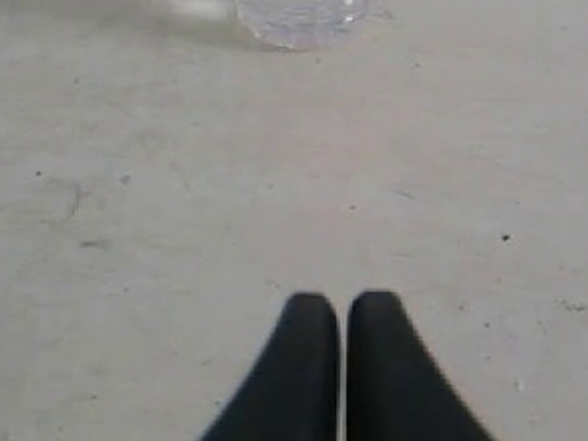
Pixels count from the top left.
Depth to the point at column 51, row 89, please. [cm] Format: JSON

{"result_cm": 44}

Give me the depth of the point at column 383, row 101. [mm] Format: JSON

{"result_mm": 430}

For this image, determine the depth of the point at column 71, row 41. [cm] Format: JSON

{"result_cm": 47}

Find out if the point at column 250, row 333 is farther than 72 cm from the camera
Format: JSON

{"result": false}

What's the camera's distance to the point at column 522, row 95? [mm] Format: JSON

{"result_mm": 430}

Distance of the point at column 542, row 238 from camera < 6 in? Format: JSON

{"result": false}

